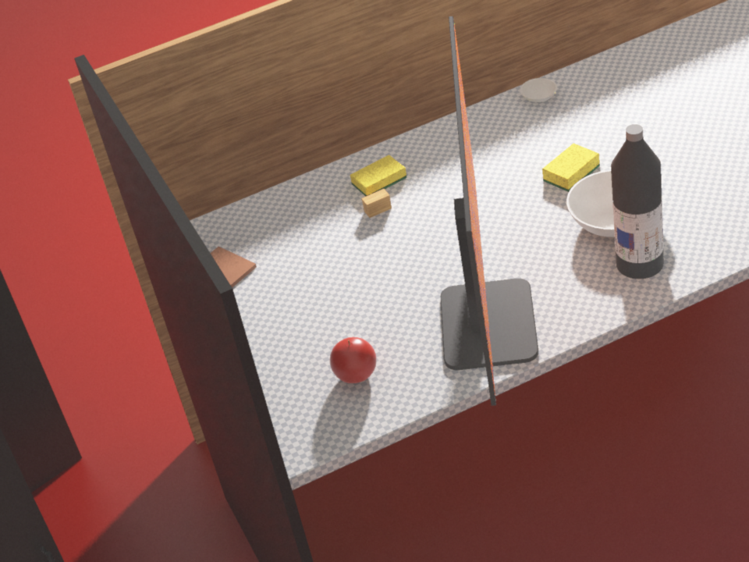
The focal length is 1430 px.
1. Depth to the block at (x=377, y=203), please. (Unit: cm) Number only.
290
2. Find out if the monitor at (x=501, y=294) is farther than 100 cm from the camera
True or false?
true
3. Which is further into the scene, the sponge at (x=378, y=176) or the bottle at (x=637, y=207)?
sponge
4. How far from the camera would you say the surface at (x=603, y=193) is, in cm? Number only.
283
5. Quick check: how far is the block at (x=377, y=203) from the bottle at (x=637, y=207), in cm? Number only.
59
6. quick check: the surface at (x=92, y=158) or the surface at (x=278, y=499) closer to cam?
surface at (x=278, y=499)
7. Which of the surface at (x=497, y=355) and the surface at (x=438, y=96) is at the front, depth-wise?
surface at (x=497, y=355)
